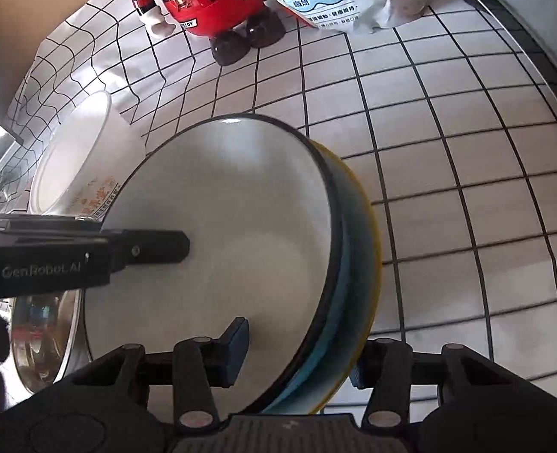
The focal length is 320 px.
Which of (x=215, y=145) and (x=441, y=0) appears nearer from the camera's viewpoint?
(x=215, y=145)

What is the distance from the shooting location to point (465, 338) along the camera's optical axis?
13.7 cm

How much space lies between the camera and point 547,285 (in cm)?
12.5

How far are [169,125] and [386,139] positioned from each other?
234mm

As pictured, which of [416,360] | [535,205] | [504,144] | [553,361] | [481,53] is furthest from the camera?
[481,53]

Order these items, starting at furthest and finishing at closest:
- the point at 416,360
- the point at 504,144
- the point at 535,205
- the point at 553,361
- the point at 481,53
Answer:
the point at 481,53 > the point at 504,144 > the point at 535,205 > the point at 553,361 > the point at 416,360

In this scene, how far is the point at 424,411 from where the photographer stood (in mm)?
129

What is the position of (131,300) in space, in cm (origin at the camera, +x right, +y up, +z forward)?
(-7.7, -3.7, 15.0)

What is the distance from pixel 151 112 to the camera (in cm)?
36.3

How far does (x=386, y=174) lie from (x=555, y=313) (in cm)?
13.4

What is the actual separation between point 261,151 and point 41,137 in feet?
1.899

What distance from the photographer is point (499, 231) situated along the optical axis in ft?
0.489

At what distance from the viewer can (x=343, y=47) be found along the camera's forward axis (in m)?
0.260

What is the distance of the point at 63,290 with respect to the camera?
0.330ft

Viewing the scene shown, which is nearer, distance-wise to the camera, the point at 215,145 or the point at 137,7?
the point at 215,145

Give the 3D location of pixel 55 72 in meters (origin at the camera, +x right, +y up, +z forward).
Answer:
(-0.368, 0.261, 0.386)

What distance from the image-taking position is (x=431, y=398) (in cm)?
13.1

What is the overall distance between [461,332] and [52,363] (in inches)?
13.32

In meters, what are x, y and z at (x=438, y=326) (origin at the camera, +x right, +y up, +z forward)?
(0.084, -0.051, 0.146)

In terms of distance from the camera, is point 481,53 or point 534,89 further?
point 481,53

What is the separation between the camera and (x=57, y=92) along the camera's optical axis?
1.276 feet

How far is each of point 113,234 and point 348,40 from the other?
261mm

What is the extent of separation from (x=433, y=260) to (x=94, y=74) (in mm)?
470
